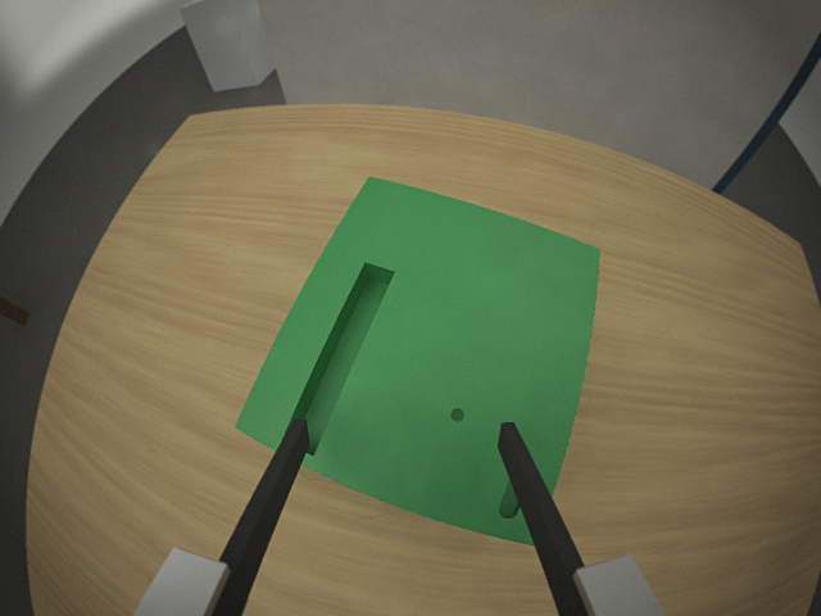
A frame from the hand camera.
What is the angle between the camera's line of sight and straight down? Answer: 23 deg
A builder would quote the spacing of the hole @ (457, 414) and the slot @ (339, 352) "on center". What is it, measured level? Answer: 6 centimetres
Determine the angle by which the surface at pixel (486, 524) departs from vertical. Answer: 90 deg
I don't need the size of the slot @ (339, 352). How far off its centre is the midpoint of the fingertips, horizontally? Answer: 5 centimetres
